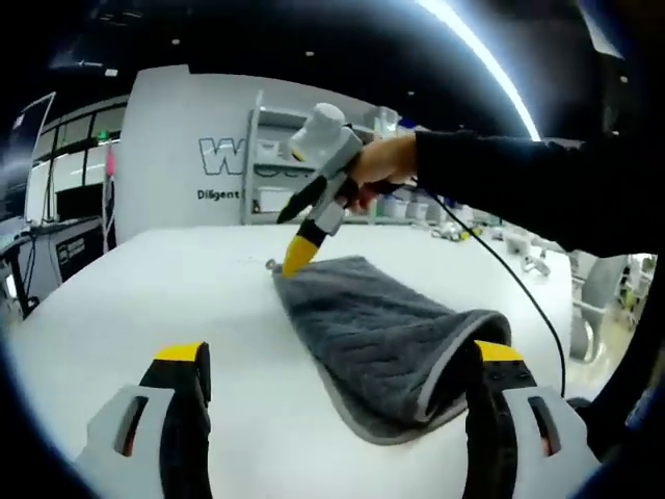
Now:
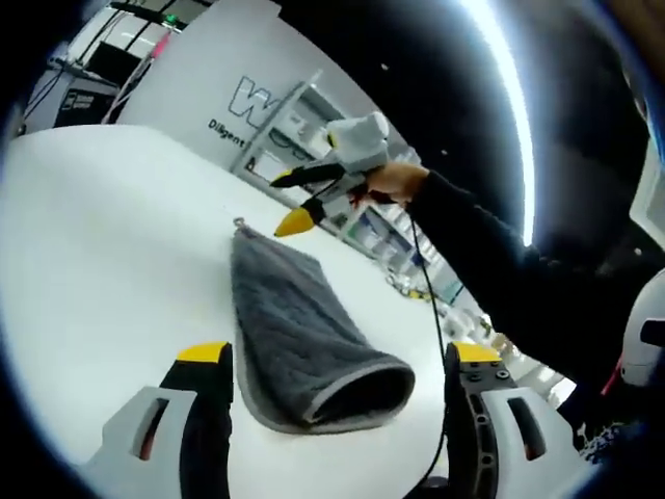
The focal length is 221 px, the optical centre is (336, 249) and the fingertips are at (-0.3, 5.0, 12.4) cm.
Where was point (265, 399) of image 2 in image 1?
[372, 420]
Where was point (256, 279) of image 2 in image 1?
[311, 308]
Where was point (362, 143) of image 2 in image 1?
[323, 142]
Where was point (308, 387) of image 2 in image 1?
[408, 389]
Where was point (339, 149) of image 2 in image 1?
[306, 160]
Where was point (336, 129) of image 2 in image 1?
[294, 142]
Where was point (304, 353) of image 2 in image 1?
[389, 356]
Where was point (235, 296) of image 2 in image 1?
[301, 335]
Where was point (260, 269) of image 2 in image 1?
[310, 296]
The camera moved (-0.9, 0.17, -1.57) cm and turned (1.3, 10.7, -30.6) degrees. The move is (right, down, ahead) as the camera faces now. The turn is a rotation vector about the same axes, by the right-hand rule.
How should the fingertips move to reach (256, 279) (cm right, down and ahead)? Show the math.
Match in image 1: (311, 308)
Lens distortion: too large to triangulate
Depth by eye ≈ 26.1 cm
Right of the camera ≈ -10.0 cm
Down from the camera ≈ 3.7 cm
Offset = (right, down, depth) − fingertips = (-10.0, 3.7, 26.1) − (-0.3, 5.0, 12.4) = (-9.7, -1.3, 13.7) cm
Between the fingers? no
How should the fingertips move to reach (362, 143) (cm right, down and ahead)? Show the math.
Match in image 1: (323, 142)
Lens distortion: too large to triangulate
Depth by eye ≈ 25.5 cm
Right of the camera ≈ 3.2 cm
Down from the camera ≈ -13.2 cm
Offset = (right, down, depth) − fingertips = (3.2, -13.2, 25.5) − (-0.3, 5.0, 12.4) = (3.5, -18.2, 13.1) cm
Between the fingers? no
